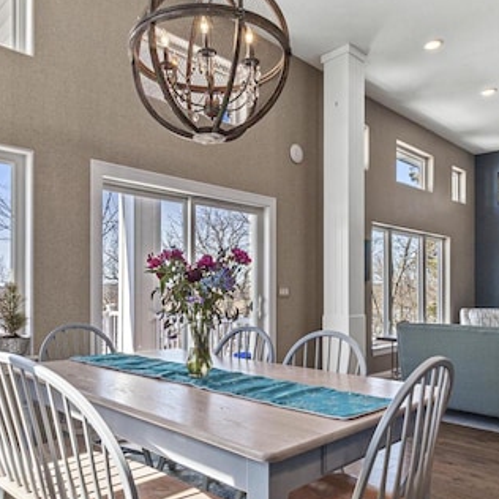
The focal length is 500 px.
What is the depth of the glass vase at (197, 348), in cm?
209.8
